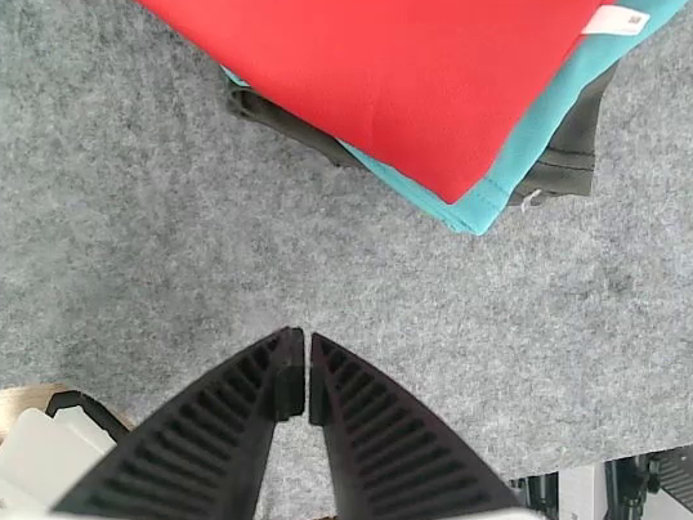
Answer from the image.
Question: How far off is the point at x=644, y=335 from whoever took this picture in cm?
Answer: 30.0 centimeters

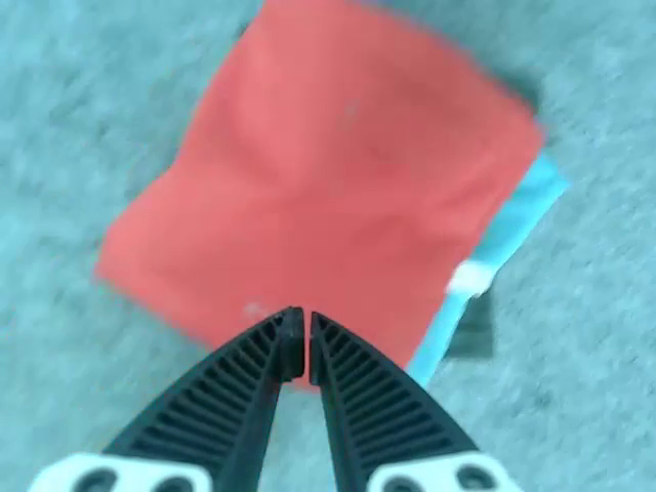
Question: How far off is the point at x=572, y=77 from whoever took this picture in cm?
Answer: 26.5 centimeters

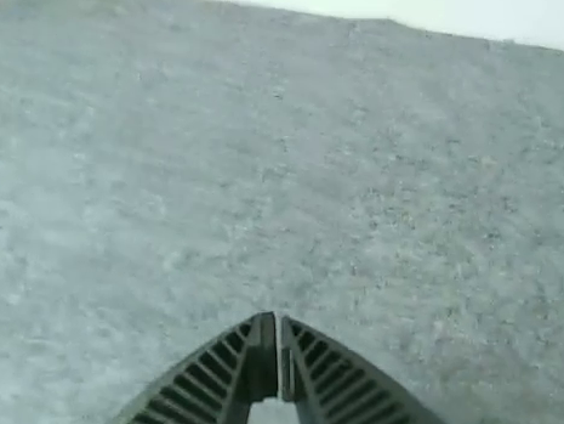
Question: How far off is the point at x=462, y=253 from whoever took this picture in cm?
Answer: 32.4 centimeters

